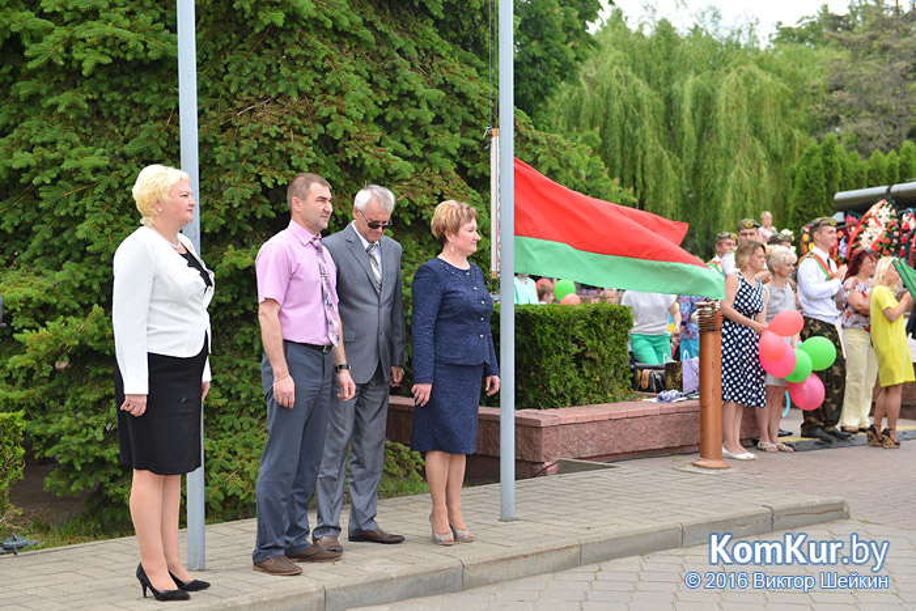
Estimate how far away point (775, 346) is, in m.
10.125
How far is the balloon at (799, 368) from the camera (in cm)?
1052.7
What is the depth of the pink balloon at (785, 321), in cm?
1012.5
